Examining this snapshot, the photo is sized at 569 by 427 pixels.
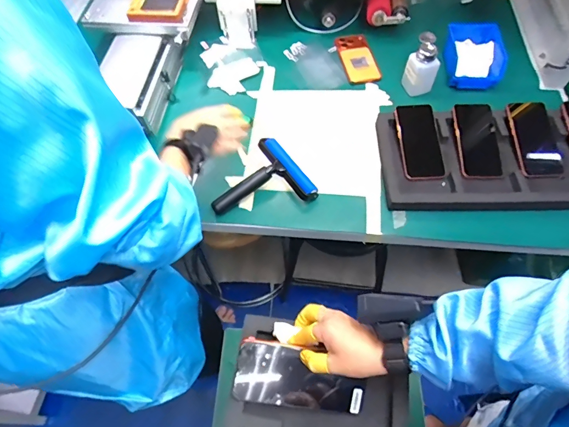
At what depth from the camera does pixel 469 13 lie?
947 millimetres

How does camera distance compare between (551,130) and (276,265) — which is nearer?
(551,130)

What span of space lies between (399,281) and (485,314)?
1.096 meters

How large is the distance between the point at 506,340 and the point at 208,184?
56.0 cm

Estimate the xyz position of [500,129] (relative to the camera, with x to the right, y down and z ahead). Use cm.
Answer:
(42.9, -16.8, 74.4)

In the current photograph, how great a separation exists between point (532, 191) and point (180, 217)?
2.016 feet

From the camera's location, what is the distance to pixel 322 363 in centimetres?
42.7

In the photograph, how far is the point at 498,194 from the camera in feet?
2.223

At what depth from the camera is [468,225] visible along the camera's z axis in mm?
665

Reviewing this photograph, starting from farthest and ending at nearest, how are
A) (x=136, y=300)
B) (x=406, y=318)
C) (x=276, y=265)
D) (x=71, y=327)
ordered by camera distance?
(x=276, y=265), (x=136, y=300), (x=71, y=327), (x=406, y=318)

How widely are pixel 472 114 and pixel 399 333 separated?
1.981 feet

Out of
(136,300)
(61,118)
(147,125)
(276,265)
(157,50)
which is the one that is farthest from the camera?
(276,265)

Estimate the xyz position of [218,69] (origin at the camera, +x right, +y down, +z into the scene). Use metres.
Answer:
(-0.155, -0.335, 0.873)

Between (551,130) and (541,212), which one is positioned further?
(551,130)

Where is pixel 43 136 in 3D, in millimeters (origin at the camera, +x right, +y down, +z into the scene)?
(-172, -55, 267)

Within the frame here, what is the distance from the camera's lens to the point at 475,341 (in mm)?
351

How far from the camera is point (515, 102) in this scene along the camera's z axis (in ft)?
2.529

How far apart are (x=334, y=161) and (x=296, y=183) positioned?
221mm

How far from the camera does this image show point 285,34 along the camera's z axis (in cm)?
92.4

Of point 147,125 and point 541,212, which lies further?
point 147,125

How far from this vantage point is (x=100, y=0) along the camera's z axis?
849mm

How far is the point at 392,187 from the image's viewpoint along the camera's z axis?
680 millimetres

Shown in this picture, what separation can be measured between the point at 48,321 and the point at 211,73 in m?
0.644
